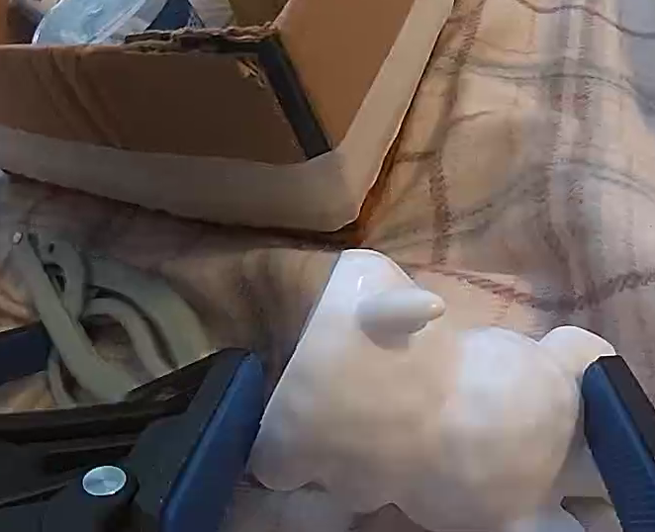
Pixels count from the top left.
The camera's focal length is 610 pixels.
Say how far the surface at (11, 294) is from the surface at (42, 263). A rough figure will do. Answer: ~1 inch
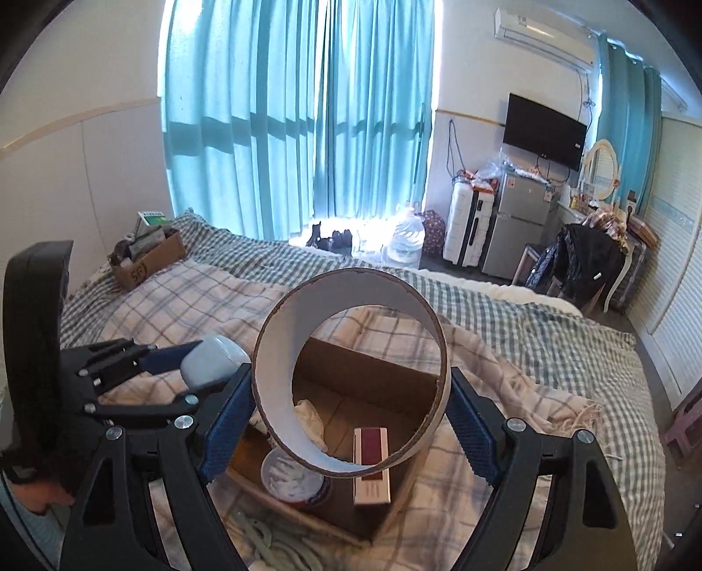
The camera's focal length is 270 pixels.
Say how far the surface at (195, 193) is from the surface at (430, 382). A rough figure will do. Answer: ~48 inches
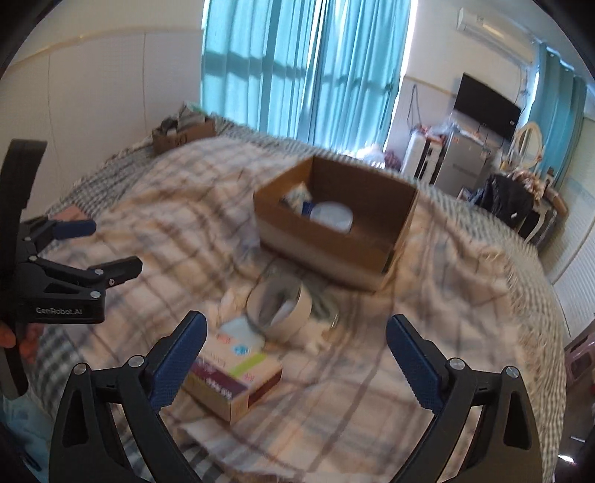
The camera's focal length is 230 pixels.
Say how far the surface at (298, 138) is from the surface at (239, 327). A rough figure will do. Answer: ~101 inches
